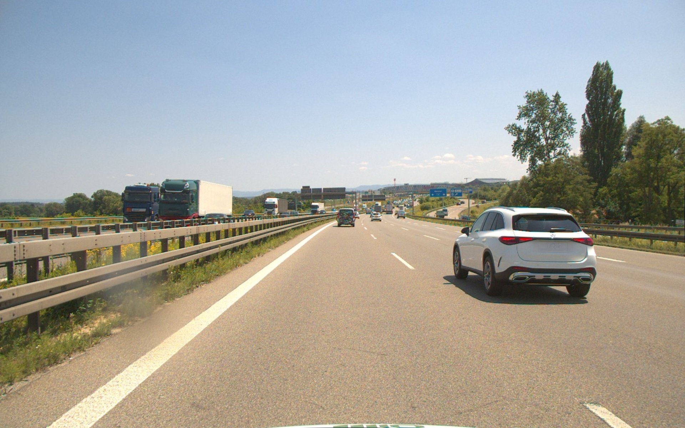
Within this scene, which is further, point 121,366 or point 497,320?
point 497,320

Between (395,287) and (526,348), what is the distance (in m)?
5.47

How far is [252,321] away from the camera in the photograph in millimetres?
8059

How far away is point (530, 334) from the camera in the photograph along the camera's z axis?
24.6 ft

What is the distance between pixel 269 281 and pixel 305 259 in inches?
234

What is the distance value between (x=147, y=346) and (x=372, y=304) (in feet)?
13.4

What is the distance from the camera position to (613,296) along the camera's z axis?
9.54 meters

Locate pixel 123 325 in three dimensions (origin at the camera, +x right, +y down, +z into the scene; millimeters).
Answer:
(-2951, 1443, 7575)

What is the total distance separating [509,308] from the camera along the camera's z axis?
942 cm

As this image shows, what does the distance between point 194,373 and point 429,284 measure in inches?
301

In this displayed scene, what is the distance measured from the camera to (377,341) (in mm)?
6871

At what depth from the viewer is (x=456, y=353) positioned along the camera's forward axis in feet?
20.7

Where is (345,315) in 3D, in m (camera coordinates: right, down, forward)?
(-0.04, 1.49, 8.53)

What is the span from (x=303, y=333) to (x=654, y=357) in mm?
4018

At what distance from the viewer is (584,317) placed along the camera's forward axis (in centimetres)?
858

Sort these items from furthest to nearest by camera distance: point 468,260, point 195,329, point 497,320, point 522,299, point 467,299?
point 468,260 → point 467,299 → point 522,299 → point 497,320 → point 195,329

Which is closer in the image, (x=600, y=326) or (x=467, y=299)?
(x=600, y=326)

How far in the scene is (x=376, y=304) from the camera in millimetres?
9680

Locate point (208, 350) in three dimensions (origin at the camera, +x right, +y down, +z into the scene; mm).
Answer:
(-1543, 1474, 6385)

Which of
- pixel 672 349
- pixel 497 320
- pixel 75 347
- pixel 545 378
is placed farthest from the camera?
pixel 497 320

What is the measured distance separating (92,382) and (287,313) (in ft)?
12.1

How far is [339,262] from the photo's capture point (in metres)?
17.5
